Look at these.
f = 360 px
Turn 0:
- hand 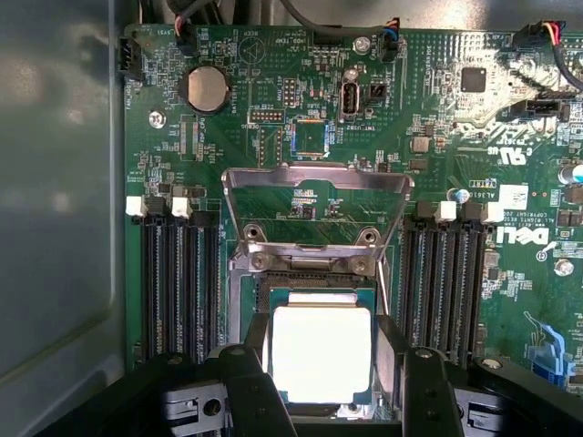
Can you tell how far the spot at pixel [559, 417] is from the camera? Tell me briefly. 3.0 inches.
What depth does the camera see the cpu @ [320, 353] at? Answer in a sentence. I'd say 5.5 inches.
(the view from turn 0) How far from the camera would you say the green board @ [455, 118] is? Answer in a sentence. The depth is 6.4 inches.
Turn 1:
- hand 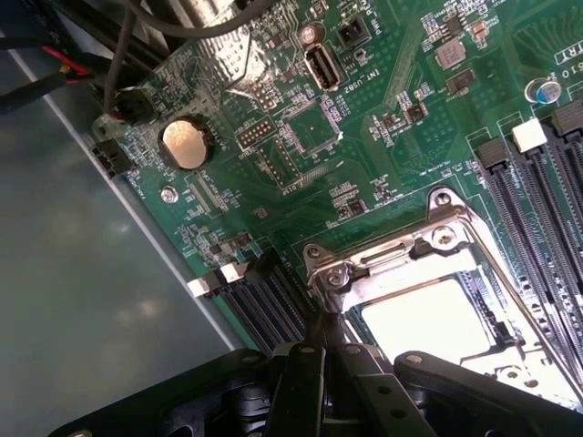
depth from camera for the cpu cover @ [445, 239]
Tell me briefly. Depth: 5.2 inches.
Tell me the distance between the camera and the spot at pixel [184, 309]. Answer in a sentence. It's 6.6 inches away.
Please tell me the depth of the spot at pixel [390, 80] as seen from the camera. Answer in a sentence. The depth is 4.7 inches.
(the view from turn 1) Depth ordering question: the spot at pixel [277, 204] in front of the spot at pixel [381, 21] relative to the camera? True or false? false
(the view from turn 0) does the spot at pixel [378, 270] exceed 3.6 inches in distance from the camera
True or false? true
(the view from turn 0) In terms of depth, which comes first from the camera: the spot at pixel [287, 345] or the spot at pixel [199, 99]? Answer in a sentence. Pretty sure it's the spot at pixel [287, 345].
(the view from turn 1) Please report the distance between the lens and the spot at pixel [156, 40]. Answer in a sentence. The camera is 5.9 inches from the spot at pixel [156, 40].
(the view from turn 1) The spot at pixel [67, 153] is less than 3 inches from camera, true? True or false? false
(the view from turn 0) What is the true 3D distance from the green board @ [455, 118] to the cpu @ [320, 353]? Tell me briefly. Somewhere around 4.7 inches.
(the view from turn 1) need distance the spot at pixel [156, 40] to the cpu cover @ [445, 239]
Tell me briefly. Somewhere around 5.6 inches.
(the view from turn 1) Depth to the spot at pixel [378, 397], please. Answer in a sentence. The camera is 3.2 inches from the spot at pixel [378, 397].
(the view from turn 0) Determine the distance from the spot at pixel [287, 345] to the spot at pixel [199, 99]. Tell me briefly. About 4.5 inches, straight-line.
